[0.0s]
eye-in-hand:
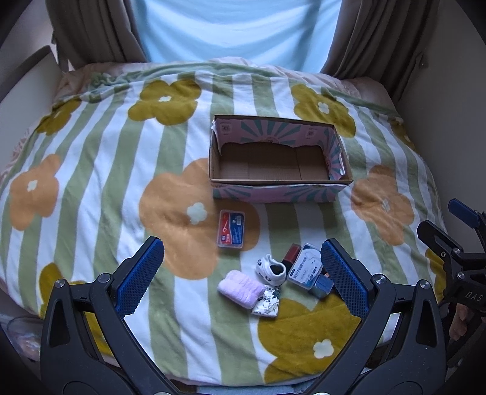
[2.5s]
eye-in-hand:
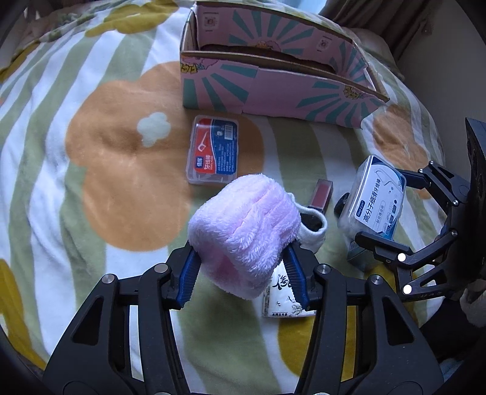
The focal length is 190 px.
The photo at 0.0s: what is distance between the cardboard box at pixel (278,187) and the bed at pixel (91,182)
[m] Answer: 0.477 m
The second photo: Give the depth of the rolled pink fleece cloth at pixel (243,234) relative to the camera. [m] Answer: 0.079 m
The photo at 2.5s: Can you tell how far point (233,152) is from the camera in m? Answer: 0.198 m
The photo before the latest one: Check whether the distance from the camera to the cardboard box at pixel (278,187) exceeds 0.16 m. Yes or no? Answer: yes
